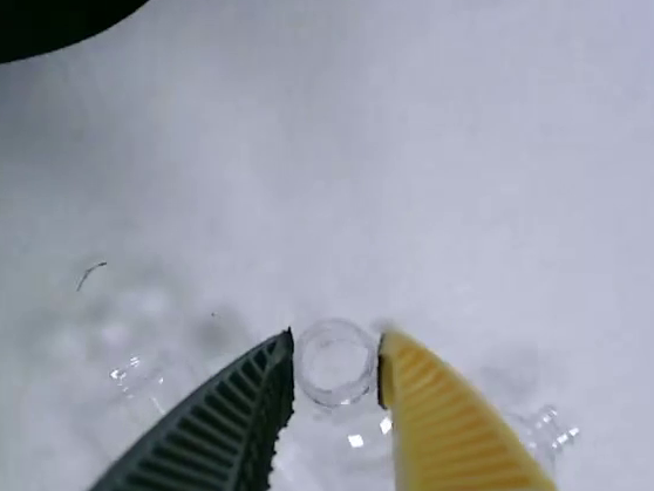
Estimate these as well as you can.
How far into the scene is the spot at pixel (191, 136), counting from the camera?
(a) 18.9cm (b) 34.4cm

(a) 18.9cm

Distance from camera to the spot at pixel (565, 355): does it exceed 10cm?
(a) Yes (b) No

(a) Yes

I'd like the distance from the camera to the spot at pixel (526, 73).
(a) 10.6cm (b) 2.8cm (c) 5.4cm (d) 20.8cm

(d) 20.8cm

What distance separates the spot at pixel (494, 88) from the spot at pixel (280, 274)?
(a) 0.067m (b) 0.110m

(b) 0.110m

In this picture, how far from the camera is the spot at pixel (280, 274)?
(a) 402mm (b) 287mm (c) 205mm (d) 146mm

(c) 205mm

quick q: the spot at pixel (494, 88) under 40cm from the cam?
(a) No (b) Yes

(b) Yes

